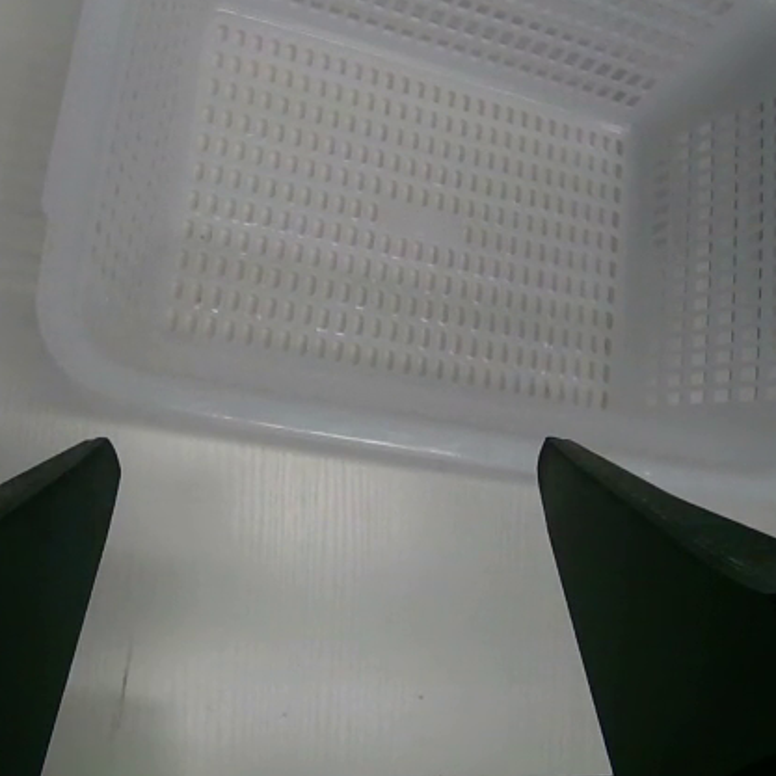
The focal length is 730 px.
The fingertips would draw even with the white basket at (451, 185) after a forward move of 10.2 in.
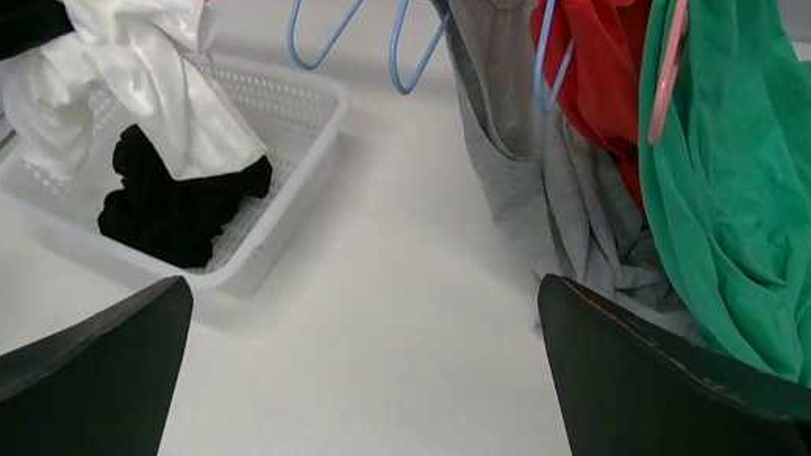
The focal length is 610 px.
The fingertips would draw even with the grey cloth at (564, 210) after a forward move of 9.6 in.
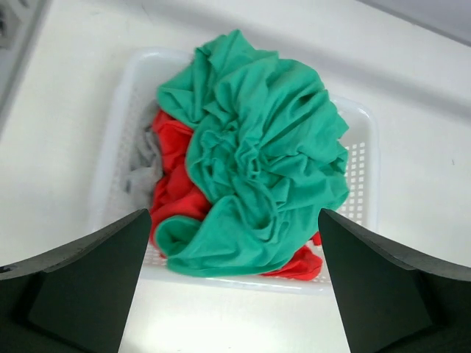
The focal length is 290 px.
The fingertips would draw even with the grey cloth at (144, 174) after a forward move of 5.1 in.
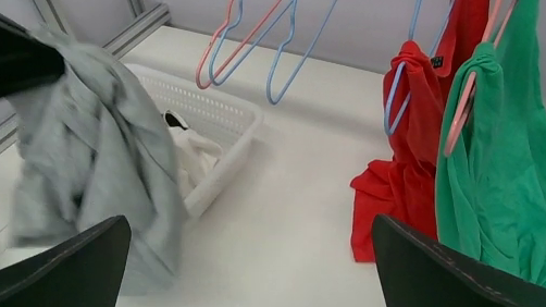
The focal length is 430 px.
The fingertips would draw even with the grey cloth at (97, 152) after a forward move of 5.8 in.
